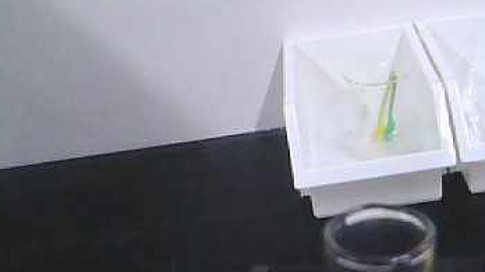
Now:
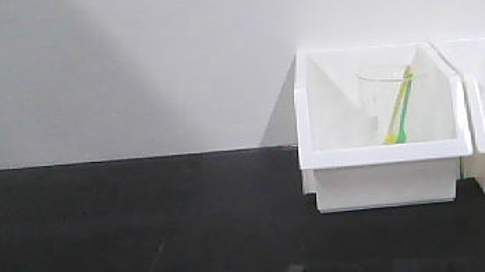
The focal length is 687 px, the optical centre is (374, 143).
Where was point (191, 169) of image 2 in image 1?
[191, 162]
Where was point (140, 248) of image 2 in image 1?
[152, 267]
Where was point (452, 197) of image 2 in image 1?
[439, 196]
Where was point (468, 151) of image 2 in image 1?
[452, 161]
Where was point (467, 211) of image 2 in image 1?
[453, 213]
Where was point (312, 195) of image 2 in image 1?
[308, 198]
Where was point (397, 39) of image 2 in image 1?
[382, 22]
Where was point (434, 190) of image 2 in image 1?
[421, 192]
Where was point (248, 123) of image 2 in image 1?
[242, 110]
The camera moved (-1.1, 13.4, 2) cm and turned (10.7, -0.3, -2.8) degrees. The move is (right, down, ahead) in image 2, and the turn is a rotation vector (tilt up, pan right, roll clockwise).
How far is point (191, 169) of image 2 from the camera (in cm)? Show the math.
In image 1: (191, 162)
Lens distortion: small
Without the rotation = (191, 162) rotated by (-10.7, 0.3, 2.8) degrees = (187, 283)
Disparity in y = 283 − 169 = 114 px
Pixels from centre = 283 − 143 = 140 px
Depth = (focal length × move down − pixels from centre × move ahead) ÷ disparity = (687 × 13.4 − 140 × 2) ÷ 114 = (9205.8 − 280) ÷ 114 = 8925.8 ÷ 114 = 78.3 cm
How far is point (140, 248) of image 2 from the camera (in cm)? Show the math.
In image 1: (152, 267)
Lens distortion: small
Without the rotation = (152, 267) rotated by (-10.7, 0.3, 2.8) degrees = (135, 394)
Disparity in y = 394 − 248 = 146 px
Pixels from centre = 394 − 143 = 251 px
Depth = (focal length × move down − pixels from centre × move ahead) ÷ disparity = (687 × 13.4 − 251 × 2) ÷ 146 = (9205.8 − 502) ÷ 146 = 8703.8 ÷ 146 = 59.6 cm
